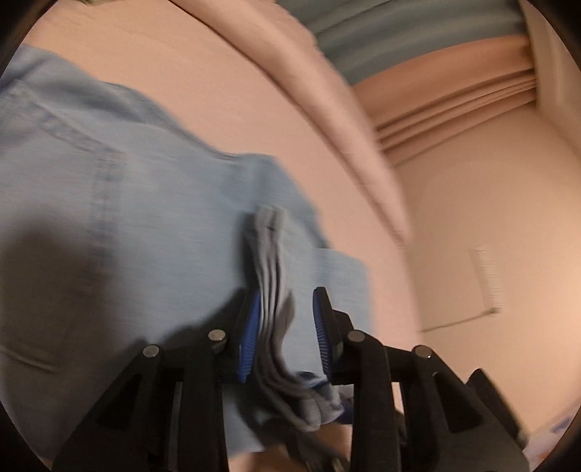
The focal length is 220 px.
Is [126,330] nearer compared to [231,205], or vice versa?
[126,330]

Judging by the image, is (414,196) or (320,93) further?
(414,196)

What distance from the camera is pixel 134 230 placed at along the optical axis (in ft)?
0.363

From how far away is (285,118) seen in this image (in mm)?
377

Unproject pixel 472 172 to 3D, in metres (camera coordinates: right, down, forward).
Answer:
(1.316, -0.495, 1.162)

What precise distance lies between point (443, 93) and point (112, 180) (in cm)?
182.7

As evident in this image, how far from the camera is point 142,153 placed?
4.81 inches

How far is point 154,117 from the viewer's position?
140 mm

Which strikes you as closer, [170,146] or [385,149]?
[170,146]

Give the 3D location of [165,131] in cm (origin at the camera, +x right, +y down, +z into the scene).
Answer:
(-9.9, -8.7, 14.3)

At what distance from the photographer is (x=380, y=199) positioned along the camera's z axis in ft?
2.235

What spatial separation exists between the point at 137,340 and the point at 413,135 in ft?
5.991

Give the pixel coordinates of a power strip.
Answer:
[487, 280]

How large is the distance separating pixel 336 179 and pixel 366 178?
7.21 inches

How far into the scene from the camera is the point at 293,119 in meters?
0.408

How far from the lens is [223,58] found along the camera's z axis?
0.275m

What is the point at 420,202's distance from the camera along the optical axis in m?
1.392

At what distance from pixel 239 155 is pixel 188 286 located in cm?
12.5

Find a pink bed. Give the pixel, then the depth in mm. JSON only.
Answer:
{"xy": [225, 94], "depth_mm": 252}
